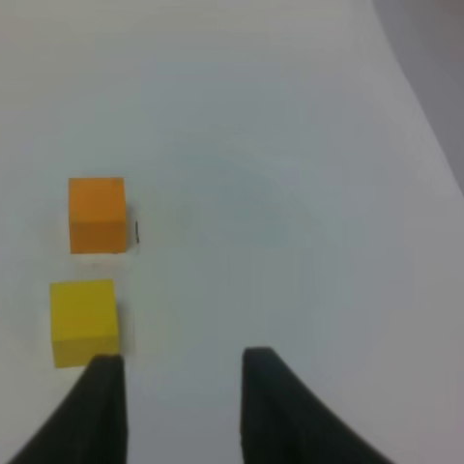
**Relative to where the hand is now, is the orange block left or right?**
Left

**How far does the TCP still need to travel forward to reach the level of the orange block?**
Approx. 28.0 cm

**I need to line up with the yellow cube located at (84, 318). How far sideways?**
Left by 4.6 cm

**Give the depth of the yellow cube located at (84, 318) relative to the camera.**
Approx. 34.9 cm

